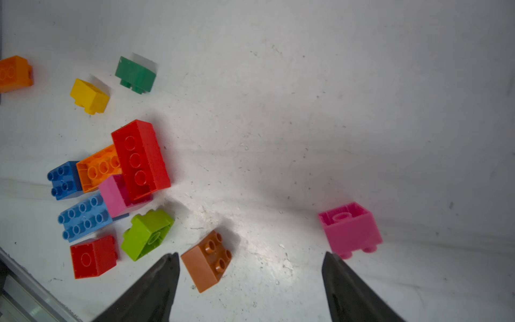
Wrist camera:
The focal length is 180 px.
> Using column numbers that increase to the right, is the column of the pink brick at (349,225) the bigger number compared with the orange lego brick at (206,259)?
Yes.
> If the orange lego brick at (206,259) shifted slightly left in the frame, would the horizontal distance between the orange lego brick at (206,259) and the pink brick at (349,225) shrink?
No.
